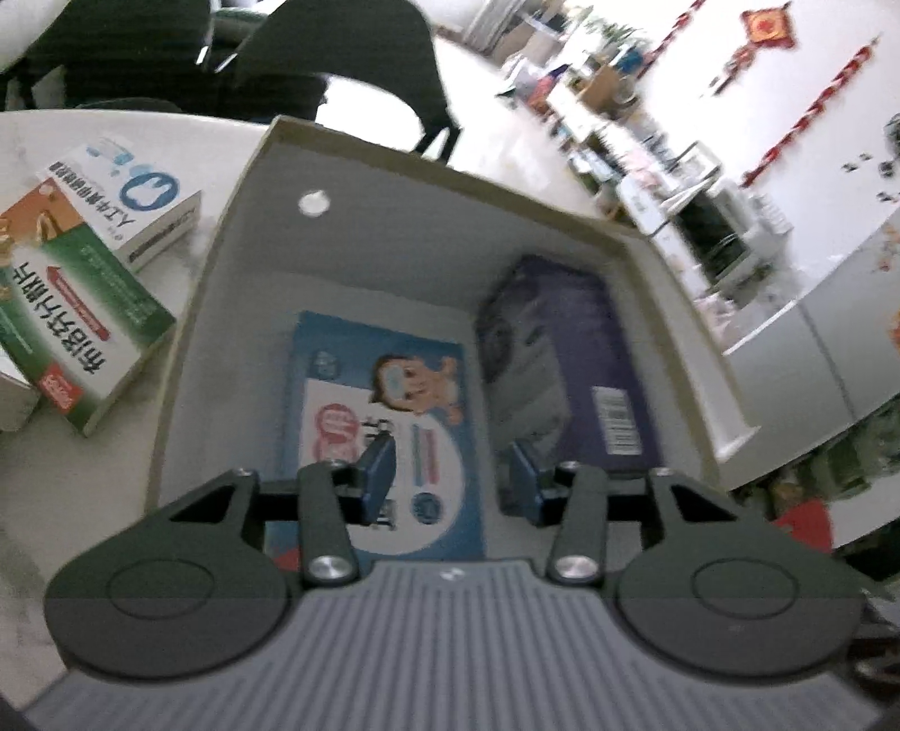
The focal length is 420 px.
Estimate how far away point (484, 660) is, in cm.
4.2
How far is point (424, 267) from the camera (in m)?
0.242
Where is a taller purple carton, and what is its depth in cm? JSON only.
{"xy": [563, 389], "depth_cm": 18.3}
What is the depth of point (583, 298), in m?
0.223
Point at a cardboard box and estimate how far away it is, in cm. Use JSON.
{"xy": [135, 204], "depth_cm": 17.8}
